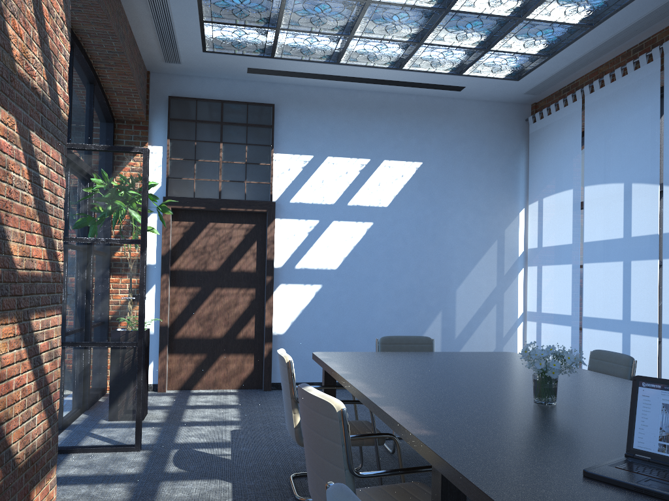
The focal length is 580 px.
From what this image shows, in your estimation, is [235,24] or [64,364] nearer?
[64,364]

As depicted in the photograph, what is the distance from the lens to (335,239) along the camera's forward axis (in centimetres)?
768

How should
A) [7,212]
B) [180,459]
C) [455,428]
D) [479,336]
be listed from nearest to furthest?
[455,428]
[7,212]
[180,459]
[479,336]

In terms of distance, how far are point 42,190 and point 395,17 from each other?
12.8ft

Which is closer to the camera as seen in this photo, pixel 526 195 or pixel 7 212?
pixel 7 212

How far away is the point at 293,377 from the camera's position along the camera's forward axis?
11.8 feet

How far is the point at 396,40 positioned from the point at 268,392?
14.5ft

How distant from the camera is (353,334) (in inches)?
303

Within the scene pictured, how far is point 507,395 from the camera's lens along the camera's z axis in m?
3.04

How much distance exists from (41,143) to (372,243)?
16.7 feet

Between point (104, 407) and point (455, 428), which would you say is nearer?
point (455, 428)

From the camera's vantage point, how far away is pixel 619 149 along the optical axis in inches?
245

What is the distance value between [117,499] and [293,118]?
17.5ft

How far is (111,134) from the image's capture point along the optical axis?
7.06 m

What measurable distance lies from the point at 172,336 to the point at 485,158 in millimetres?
4872

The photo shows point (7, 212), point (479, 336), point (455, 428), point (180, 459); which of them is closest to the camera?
point (455, 428)

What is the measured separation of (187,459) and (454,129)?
566cm

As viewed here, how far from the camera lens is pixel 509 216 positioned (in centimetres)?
814

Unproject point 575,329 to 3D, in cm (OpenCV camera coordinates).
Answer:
(288, 66, 692)

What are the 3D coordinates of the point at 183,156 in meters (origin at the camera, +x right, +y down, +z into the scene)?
(-1.90, -1.48, 7.29)

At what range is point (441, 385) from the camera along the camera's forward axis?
10.9 feet

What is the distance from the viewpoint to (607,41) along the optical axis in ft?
19.9

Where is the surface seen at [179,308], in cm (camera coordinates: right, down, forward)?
(-196, 44, 735)
